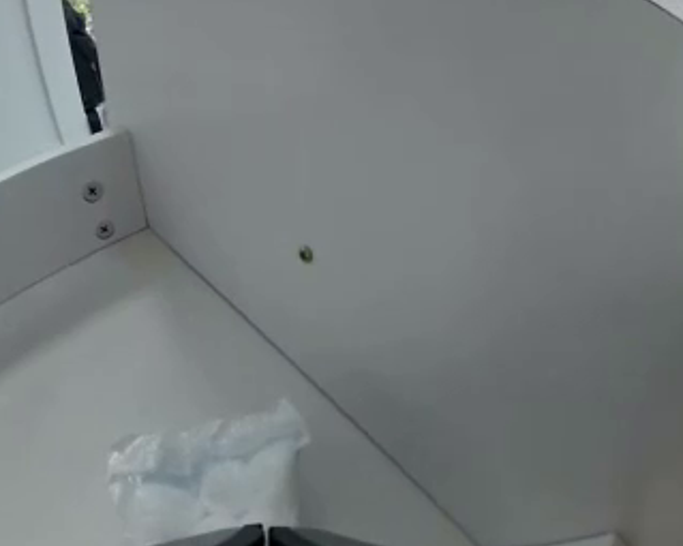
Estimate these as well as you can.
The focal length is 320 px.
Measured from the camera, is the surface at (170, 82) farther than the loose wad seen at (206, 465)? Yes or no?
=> Yes
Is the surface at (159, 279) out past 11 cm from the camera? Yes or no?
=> Yes
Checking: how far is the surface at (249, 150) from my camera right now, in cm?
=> 13.4 cm
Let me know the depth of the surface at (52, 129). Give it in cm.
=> 77.6 cm
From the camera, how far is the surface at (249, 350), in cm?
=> 18.5 cm
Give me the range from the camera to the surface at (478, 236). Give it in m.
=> 0.091 m
